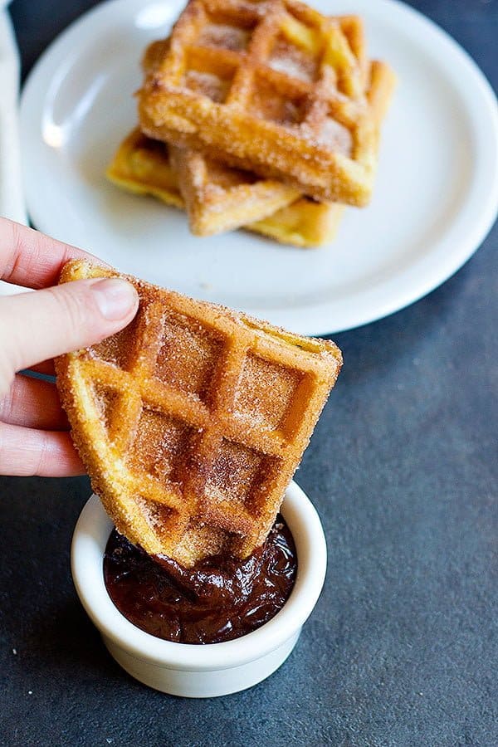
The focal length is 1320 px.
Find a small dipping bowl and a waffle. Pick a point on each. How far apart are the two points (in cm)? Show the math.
Small dipping bowl: pixel (206, 656), depth ≈ 43.8 cm
Waffle: pixel (192, 420), depth ≈ 45.9 cm
Offset in the image plane ≈ 7.8 cm
Depth offset = 45.9 - 43.8 = 2.1 cm
Distance = √(offset in the image plane² + depth offset²) = √(7.8² + 2.1²) = 8.1 cm
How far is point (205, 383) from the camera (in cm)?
46.4
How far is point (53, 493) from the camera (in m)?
0.56
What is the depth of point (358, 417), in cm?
58.6
